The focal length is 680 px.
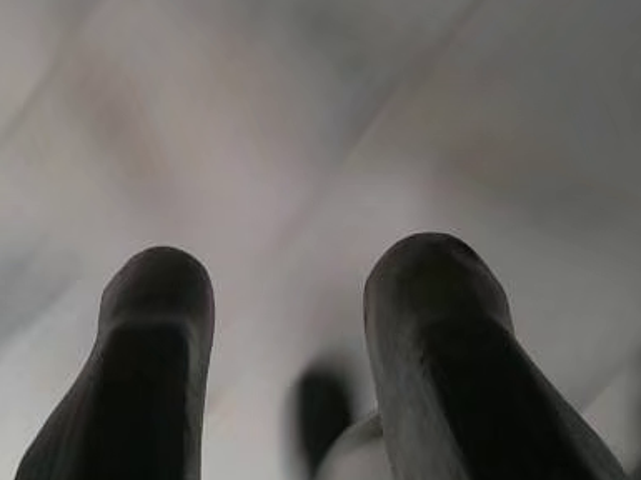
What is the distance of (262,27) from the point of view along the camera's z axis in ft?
1.990

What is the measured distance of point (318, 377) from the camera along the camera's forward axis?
0.605m

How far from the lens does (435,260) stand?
0.307 feet

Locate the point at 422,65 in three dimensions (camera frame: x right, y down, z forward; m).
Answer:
(0.088, -0.154, 0.618)

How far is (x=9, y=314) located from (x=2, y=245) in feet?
0.205

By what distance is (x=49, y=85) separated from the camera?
0.597 meters

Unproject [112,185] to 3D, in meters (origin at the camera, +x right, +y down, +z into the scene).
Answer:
(-0.187, -0.049, 0.593)

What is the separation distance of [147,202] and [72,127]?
3.83 inches

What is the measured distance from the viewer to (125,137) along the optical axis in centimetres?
59.6

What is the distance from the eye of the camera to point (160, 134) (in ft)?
1.960

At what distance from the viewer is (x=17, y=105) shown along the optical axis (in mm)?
596

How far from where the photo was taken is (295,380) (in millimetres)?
604

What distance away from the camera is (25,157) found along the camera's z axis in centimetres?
59.2

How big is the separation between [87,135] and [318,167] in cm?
21.0

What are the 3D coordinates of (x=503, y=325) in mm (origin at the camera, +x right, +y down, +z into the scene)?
(21, 10, 81)

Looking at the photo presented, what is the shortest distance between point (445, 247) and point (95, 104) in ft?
1.835
